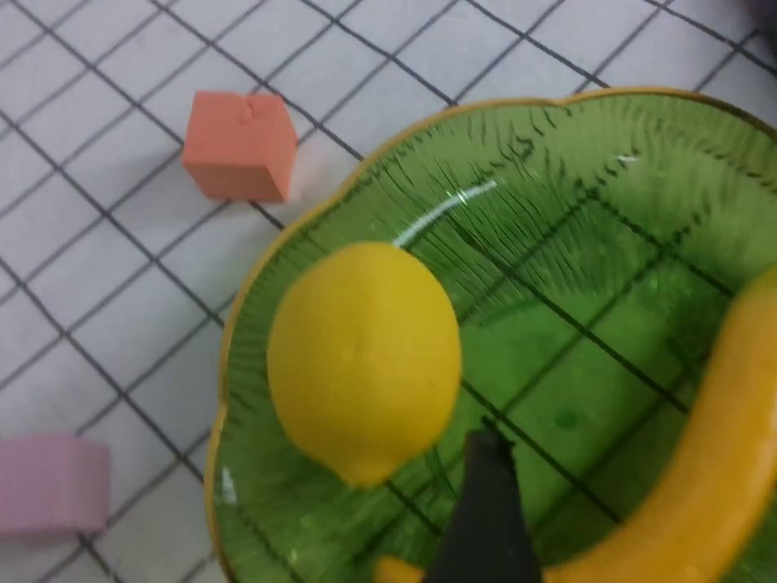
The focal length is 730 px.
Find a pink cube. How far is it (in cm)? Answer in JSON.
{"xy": [35, 486], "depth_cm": 25.4}
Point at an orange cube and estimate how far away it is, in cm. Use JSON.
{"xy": [239, 146], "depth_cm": 29.1}
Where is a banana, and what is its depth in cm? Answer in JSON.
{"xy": [745, 436], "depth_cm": 22.7}
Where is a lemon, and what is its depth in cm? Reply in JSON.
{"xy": [363, 357], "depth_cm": 22.6}
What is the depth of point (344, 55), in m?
0.341
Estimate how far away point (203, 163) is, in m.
0.290
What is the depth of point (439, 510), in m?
0.255
